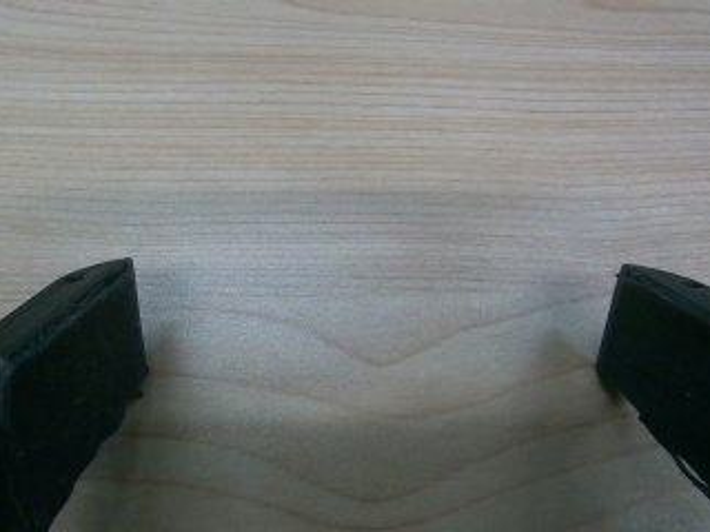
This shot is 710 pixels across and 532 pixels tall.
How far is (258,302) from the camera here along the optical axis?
10.4 cm

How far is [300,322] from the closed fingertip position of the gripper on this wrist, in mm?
19

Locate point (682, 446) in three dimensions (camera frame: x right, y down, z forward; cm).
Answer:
(4.9, 2.7, 7.4)

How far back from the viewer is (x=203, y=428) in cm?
9.3

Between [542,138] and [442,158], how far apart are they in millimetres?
27

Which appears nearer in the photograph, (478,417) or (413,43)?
(478,417)

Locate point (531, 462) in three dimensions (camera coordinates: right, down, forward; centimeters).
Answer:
(3.4, 3.8, 9.6)

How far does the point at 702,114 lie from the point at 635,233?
45 mm

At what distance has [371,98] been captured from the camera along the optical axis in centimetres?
12.6

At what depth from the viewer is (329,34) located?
132mm

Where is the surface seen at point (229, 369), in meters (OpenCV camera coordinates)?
(-0.026, 0.021, 0.098)

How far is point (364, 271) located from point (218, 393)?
4.1 centimetres

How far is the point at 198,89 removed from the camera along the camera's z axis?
0.400 feet

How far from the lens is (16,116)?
11.5 cm

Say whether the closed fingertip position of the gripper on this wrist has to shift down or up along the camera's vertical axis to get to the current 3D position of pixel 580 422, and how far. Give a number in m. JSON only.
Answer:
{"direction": "down", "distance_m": 0.024}

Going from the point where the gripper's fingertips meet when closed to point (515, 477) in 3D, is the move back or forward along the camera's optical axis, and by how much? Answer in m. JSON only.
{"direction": "back", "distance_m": 0.020}

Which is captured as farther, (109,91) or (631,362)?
(109,91)

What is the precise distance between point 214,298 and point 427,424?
2.04 inches

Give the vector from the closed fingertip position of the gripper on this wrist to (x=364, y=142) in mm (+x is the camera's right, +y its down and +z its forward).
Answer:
(0, -38, 7)

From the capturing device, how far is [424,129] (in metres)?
0.12

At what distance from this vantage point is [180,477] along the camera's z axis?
0.09 meters

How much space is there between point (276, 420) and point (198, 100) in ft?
0.27

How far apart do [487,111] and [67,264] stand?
4.28 inches

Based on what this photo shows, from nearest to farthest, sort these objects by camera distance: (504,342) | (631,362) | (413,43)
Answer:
1. (631,362)
2. (504,342)
3. (413,43)

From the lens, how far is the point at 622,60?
5.43 inches

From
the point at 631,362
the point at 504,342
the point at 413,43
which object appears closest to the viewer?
the point at 631,362

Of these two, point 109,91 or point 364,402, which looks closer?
point 364,402
